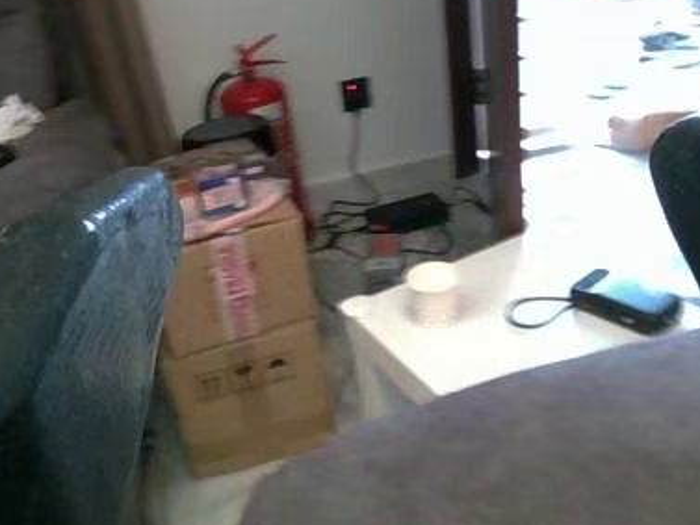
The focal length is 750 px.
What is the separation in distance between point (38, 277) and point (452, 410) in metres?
0.43

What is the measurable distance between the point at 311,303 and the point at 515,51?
47.5 centimetres

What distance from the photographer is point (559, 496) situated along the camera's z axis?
1.345 ft

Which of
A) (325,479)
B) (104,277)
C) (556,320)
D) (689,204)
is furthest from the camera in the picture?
(556,320)

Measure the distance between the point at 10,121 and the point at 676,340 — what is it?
40.27 inches

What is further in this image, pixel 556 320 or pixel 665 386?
pixel 556 320

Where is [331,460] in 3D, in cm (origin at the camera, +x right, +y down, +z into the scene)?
(-1.2, 12.0, 46.1)

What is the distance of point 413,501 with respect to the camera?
416mm

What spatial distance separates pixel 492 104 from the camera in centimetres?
102.1

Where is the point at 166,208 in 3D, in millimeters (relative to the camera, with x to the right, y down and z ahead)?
(-24, -7, 96)

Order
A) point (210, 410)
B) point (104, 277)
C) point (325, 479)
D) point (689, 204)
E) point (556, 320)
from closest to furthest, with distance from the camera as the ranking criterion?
point (104, 277) → point (689, 204) → point (325, 479) → point (556, 320) → point (210, 410)

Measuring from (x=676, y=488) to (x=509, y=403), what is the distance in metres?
0.10

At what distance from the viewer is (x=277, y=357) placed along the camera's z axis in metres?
1.16

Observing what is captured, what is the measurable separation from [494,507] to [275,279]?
0.73 m

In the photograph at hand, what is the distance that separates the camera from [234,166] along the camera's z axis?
3.578 feet

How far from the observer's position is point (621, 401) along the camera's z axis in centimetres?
46.6

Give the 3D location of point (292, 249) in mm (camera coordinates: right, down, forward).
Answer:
(-86, -19, 1100)

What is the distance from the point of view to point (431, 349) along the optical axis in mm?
885

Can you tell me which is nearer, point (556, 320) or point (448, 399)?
point (448, 399)

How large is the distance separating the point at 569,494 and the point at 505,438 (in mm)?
48

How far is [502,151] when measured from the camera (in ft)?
3.43

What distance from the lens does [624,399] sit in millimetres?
467
